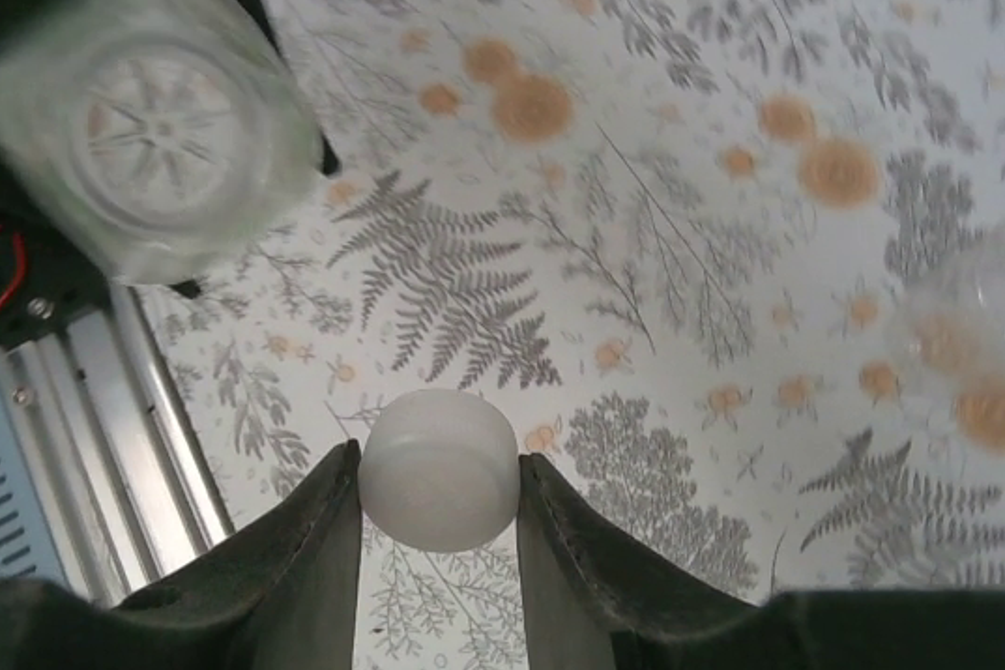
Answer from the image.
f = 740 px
(1) For my lab report, what is the width of the green bottle seen at (141, 103)? No need to be exact.
Solution: 63 mm
(2) Seen from the camera, which is farther off, the green bottle seen at (141, 103) or the white bottle cap seen at (440, 472)?
Solution: the green bottle
